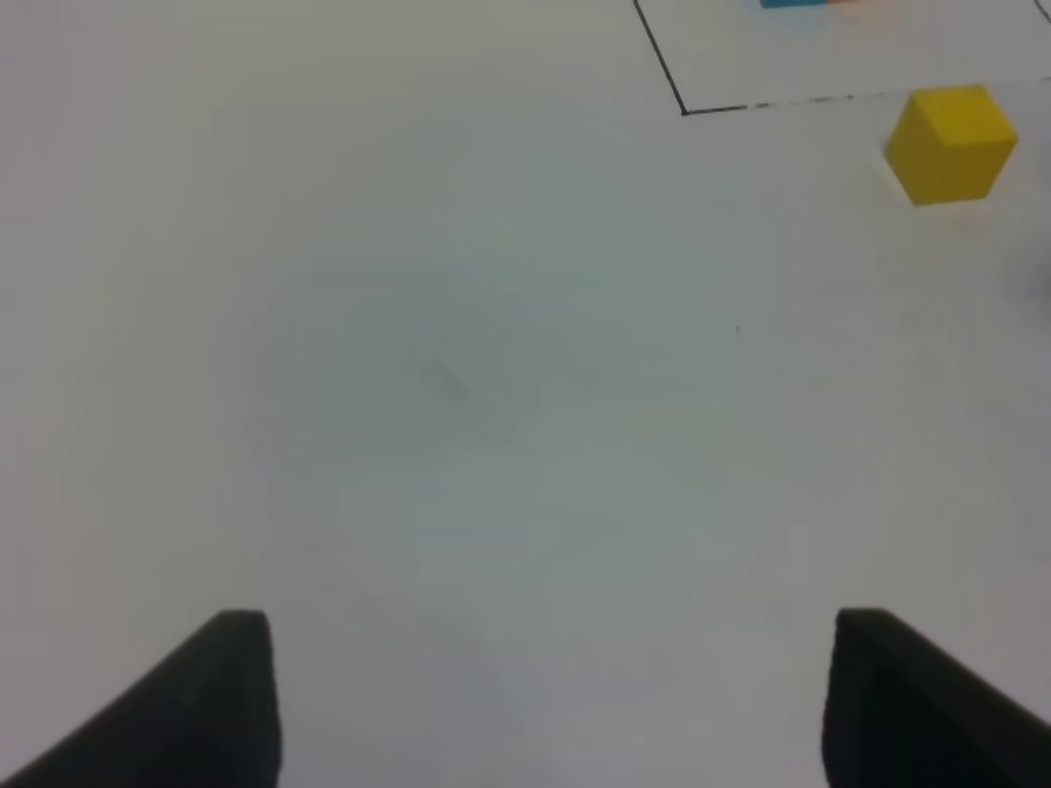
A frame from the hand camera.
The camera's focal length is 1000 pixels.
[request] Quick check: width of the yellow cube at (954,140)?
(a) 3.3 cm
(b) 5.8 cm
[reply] (b)
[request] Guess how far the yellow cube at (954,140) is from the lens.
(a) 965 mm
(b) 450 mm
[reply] (b)
